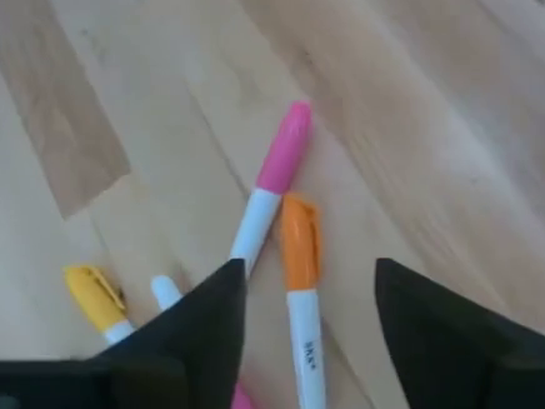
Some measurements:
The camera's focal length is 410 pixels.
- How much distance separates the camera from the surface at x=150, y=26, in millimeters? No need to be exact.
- 204 millimetres
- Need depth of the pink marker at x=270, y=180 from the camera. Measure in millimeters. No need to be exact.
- 163 millimetres
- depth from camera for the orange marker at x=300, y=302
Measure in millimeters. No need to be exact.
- 155 millimetres
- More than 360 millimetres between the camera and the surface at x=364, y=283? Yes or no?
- no
